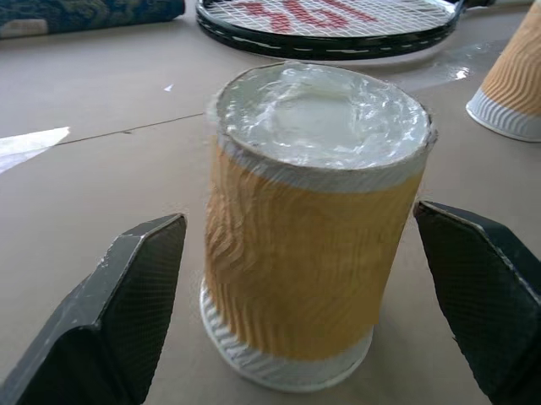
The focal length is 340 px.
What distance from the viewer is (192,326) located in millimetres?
116

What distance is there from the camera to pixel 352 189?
71 millimetres

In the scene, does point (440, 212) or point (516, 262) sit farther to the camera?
point (440, 212)

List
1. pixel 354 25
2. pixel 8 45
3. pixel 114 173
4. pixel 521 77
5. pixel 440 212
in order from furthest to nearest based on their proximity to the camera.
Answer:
pixel 354 25
pixel 8 45
pixel 521 77
pixel 114 173
pixel 440 212

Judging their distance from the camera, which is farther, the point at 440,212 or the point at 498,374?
the point at 440,212

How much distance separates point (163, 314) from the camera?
0.08 m

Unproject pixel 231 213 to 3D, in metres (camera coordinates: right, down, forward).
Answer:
(-0.010, 0.003, 0.084)

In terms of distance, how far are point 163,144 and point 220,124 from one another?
145mm

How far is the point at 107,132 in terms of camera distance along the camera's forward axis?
222 mm

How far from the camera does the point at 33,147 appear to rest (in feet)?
0.67

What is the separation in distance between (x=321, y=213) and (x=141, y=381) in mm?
52

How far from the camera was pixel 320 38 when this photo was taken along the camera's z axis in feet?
0.99

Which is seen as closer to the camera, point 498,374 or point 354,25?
point 498,374

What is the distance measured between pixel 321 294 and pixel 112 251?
50 mm

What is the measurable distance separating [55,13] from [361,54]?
0.984 ft

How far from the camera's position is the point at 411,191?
82mm

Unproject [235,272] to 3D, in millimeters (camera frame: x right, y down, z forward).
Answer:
(-10, 19, 91)

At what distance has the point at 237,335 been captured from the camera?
10.3 cm

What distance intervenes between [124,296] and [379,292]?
2.79 inches

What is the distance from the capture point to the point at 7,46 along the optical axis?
0.32 meters

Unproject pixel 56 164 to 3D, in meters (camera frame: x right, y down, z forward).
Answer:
(-0.125, -0.022, 0.193)

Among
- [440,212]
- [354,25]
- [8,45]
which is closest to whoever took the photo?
[440,212]

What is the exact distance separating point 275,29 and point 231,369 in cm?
34.2
